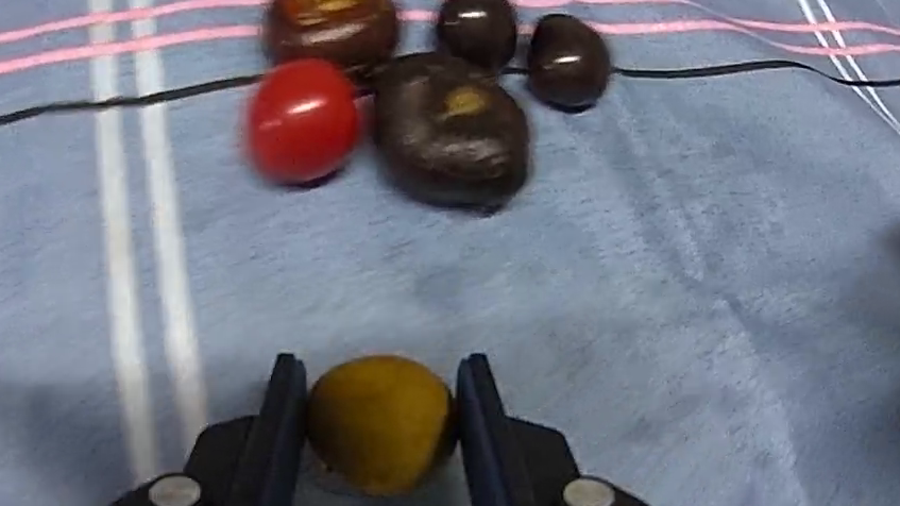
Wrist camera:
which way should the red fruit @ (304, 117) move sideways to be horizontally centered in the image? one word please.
right

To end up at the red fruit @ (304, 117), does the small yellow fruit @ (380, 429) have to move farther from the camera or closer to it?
farther

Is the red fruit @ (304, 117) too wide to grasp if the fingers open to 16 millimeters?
Yep

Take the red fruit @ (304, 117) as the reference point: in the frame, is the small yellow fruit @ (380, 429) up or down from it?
down

